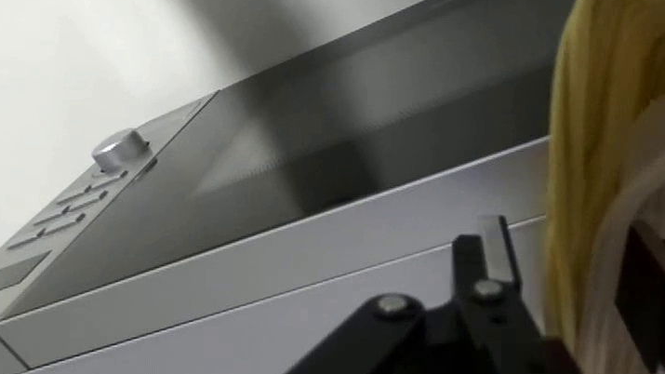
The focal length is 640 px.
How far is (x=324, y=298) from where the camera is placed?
21.9cm

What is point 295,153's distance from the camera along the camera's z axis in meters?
0.264

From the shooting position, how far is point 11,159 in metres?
0.552

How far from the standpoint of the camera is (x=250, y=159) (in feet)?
0.949

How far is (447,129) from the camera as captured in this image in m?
0.209

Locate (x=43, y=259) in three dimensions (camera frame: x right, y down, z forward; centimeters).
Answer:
(-13.0, 3.3, 31.1)

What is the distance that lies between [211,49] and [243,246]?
0.902 feet

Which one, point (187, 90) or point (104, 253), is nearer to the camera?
point (104, 253)

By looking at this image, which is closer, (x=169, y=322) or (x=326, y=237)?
(x=326, y=237)

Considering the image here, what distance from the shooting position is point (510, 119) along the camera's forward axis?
0.192m

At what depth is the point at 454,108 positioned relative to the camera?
0.730 ft

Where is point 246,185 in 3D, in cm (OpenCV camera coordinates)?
(-3.4, 0.0, 26.2)

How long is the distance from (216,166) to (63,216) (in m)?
0.108

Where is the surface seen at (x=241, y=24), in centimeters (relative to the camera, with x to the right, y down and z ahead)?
(-6.0, -11.0, 44.6)

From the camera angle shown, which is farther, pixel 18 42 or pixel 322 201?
pixel 18 42

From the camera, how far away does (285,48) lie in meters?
0.446

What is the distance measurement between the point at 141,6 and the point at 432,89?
27.8 cm

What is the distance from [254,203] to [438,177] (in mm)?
80

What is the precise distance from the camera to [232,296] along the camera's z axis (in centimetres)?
22.8

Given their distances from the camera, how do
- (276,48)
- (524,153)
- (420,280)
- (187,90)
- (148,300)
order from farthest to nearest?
(187,90), (276,48), (148,300), (420,280), (524,153)

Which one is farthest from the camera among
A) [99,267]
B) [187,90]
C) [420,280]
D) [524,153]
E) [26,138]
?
[26,138]

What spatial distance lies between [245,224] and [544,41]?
0.130 meters
